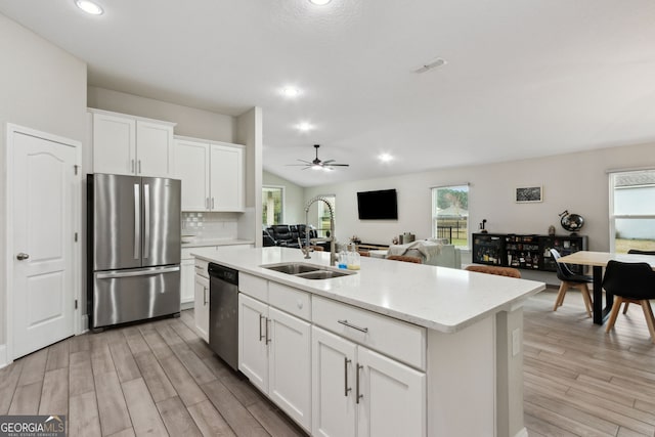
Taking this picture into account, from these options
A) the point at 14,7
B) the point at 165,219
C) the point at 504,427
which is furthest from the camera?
the point at 165,219

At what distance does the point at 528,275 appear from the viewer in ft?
19.8

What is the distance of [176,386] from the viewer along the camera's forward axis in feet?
7.66

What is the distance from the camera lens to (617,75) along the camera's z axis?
11.4 ft

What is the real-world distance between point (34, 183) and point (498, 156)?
6.84 m

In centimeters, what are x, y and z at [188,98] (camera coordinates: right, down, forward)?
(-192, -166, 439)

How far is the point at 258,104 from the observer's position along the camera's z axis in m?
4.63

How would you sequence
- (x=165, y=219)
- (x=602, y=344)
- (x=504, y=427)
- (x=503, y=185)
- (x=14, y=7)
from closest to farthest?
(x=504, y=427), (x=14, y=7), (x=602, y=344), (x=165, y=219), (x=503, y=185)

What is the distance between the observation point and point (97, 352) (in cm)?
292

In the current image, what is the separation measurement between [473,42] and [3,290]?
4723 mm

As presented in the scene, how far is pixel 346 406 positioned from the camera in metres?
1.44

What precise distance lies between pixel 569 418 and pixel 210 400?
7.57 ft

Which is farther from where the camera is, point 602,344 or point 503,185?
point 503,185

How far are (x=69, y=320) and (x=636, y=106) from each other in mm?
7103

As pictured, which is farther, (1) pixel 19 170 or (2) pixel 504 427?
(1) pixel 19 170

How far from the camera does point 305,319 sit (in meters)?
1.70

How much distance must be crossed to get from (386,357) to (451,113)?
4377 mm

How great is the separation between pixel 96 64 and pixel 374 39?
301 centimetres

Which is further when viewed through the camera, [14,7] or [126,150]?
[126,150]

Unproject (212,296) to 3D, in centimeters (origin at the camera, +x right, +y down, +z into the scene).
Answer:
(-100, 68, 275)

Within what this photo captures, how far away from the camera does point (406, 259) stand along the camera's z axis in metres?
3.04

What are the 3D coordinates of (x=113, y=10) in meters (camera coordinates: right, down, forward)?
(-1.76, -1.71, 2.60)

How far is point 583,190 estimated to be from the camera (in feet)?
17.7
